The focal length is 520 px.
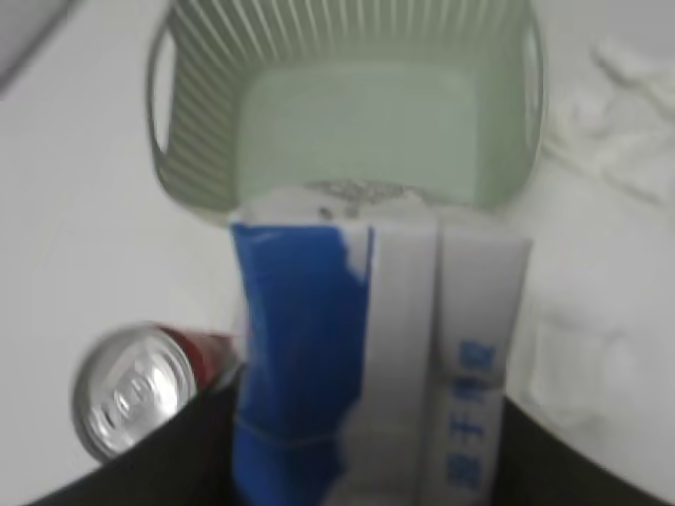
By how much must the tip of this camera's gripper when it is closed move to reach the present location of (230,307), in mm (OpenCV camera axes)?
(-80, 16, 248)

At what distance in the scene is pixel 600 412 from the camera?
32.5 centimetres

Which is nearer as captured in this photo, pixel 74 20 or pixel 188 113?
pixel 188 113

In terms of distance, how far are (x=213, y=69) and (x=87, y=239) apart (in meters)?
0.159

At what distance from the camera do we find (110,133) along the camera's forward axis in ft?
1.352

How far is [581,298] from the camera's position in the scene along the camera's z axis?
34.4cm

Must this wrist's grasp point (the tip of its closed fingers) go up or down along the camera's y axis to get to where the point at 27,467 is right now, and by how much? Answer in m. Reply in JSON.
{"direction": "down", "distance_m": 0.124}

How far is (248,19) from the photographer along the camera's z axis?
14.61 inches

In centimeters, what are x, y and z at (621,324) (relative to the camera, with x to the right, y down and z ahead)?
(18.2, 5.5, 33.7)

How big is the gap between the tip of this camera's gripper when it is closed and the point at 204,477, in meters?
0.056

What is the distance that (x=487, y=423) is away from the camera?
0.266 feet

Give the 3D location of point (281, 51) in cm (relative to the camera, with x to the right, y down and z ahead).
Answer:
(-4.6, -14.4, 39.9)

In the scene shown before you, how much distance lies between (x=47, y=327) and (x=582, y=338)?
1.218 ft

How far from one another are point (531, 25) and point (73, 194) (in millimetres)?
356

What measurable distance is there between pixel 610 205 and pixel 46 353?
410mm

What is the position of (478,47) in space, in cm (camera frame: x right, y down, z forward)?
(10.1, -14.0, 38.1)

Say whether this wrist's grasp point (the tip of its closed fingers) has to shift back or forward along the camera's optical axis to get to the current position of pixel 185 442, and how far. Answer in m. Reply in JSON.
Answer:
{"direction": "back", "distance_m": 0.044}

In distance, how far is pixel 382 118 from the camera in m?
0.392

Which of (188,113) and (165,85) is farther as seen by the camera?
(165,85)

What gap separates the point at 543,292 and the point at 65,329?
0.337 metres

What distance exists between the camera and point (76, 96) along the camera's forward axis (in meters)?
0.423

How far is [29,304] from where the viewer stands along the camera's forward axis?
385 mm

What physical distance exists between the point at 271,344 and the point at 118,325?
0.344 metres

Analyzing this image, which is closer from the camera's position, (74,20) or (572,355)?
(572,355)

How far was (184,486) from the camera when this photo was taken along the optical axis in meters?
0.065
